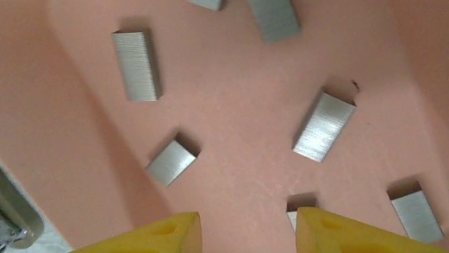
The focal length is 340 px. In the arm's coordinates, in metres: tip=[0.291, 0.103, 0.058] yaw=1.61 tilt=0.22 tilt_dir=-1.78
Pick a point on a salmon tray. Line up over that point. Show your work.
Salmon tray: at (20, 63)
Where the gripper would land: (270, 147)
Offset right in the image ≈ -0.080 m
Offset up in the image ≈ 0.039 m
Image right, in the arm's axes = (cos(yaw), sin(yaw)) = (cos(1.61), sin(1.61)) = (-0.039, 0.999)
Image up, in the arm's axes = (-sin(yaw), cos(yaw)) = (-0.999, -0.039)
Move = offset right × image right + offset up × image up = -0.080 × (-0.039, 0.999) + 0.039 × (-0.999, -0.039) = (-0.036, -0.081) m
New position = tip + move = (0.291, 0.103) + (-0.036, -0.081) = (0.255, 0.022) m
Distance to move = √((-0.036)² + (-0.081)²) = 0.089 m
Lined up to begin with (within 0.02 m)? 0.089 ≥ 0.02, so no
